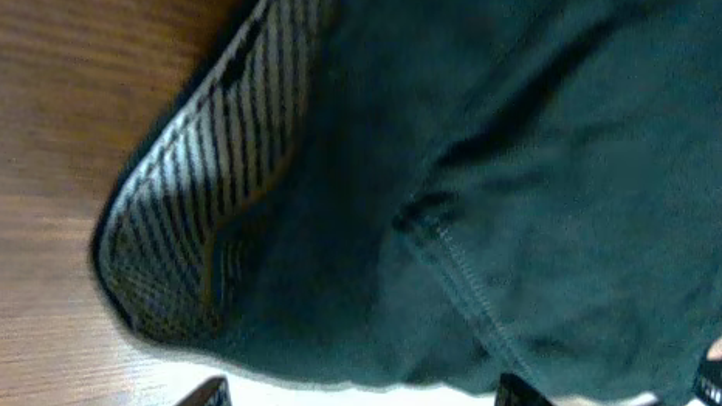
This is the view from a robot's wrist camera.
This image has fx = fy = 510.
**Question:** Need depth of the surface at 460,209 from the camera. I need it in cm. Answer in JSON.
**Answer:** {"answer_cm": 12.1}

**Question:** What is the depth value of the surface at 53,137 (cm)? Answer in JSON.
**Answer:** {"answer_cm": 7.1}

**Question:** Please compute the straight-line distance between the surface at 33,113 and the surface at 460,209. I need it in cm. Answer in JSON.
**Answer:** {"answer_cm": 8.7}

